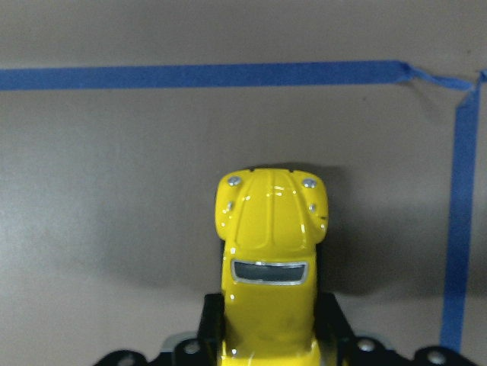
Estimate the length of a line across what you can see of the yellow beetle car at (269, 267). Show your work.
True size: about 3.8 cm
Edge pixels: (222, 267), (316, 267)
Apparent size = 316 - 222 = 94 px
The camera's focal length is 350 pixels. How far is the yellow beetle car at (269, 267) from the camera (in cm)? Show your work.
Depth = focal length * true size / apparent size = 350 * 3.8 / 94 = 14.1 cm
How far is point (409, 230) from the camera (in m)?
0.169
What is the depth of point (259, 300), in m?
0.137
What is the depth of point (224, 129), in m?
0.168
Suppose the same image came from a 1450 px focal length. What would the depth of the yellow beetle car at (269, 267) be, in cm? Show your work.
Depth = focal length * true size / apparent size = 1450 * 3.8 / 94 = 58.6 cm
